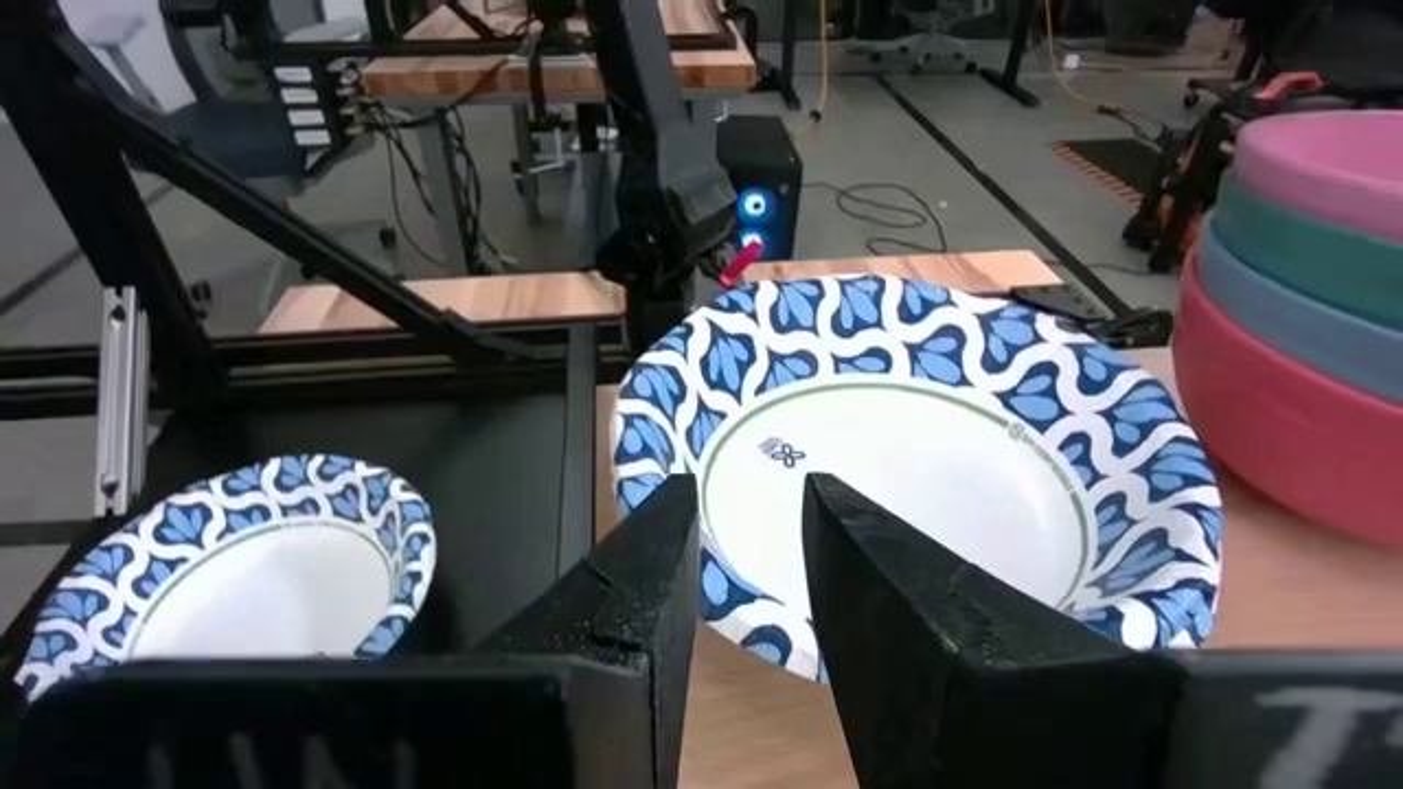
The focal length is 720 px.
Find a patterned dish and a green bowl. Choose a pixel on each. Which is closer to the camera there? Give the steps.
Patterned dish: at (275, 566), depth ≈ 41.9 cm
Green bowl: at (1342, 266), depth ≈ 19.7 cm
Comparison: 19.7 < 41.9
Closer: green bowl
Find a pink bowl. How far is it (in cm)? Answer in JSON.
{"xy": [1298, 430], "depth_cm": 21.8}
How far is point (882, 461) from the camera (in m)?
0.27
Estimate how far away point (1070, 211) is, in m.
3.02
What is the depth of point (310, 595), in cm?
40.7
